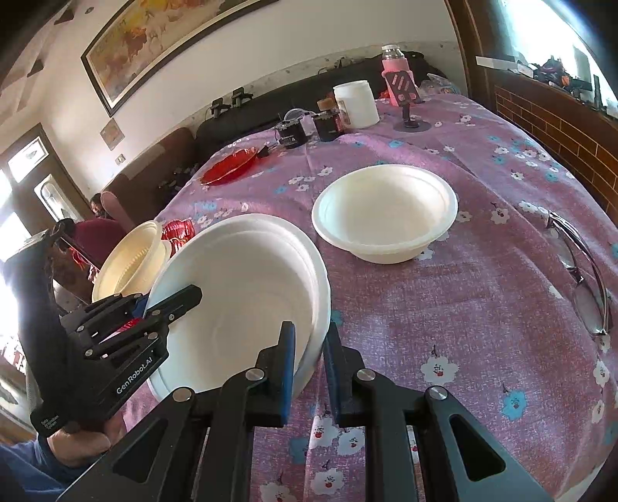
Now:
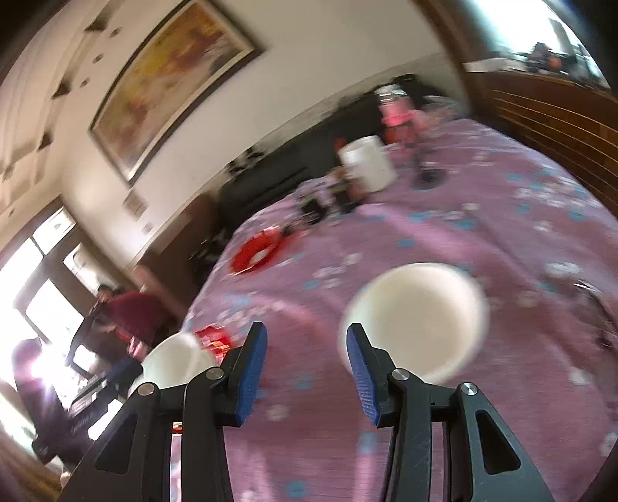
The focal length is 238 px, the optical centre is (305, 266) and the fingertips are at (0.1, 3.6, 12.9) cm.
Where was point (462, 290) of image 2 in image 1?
[433, 189]
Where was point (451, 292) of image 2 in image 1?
[422, 189]
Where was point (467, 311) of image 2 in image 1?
[437, 206]
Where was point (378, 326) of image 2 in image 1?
[346, 212]
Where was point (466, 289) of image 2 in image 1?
[438, 189]
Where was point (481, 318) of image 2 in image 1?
[451, 212]
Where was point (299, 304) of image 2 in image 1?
[267, 205]
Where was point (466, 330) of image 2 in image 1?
[434, 221]
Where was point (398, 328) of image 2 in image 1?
[364, 218]
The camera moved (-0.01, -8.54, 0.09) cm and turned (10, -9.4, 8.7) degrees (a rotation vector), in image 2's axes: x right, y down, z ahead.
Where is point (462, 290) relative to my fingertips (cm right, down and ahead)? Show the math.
In image 1: (433, 189)
Lens distortion: too large to triangulate
Depth: about 18.5 cm
Right of the camera: about 14.6 cm
Down from the camera: about 2.2 cm
Offset = (right, down, depth) - fingertips = (14.6, 2.2, 18.5) - (0.1, 3.6, 12.9) = (14.5, -1.4, 5.6) cm
If I closed now, would that point be between the fingertips? no
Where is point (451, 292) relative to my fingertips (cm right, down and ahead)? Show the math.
In image 1: (422, 189)
Lens distortion: too large to triangulate
Depth: about 20.1 cm
Right of the camera: about 14.4 cm
Down from the camera: about 2.5 cm
Offset = (right, down, depth) - fingertips = (14.4, 2.5, 20.1) - (0.1, 3.6, 12.9) = (14.3, -1.1, 7.2) cm
If I closed now, would that point be between the fingertips? no
